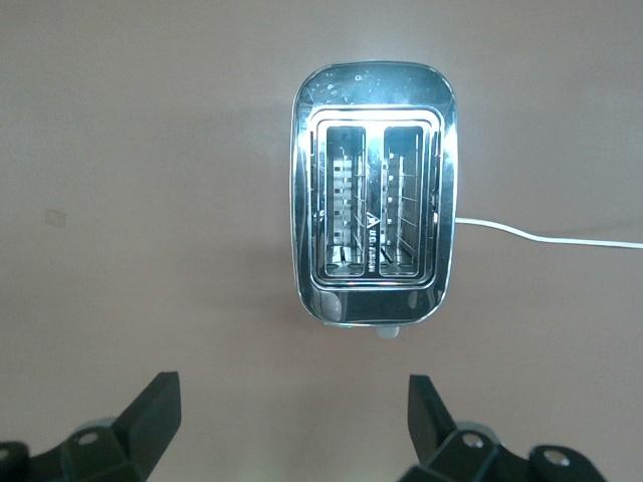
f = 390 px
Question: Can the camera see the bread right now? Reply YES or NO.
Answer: NO

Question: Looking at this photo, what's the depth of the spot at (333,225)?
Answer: approx. 388 mm

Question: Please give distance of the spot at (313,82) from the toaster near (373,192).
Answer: approx. 112 mm

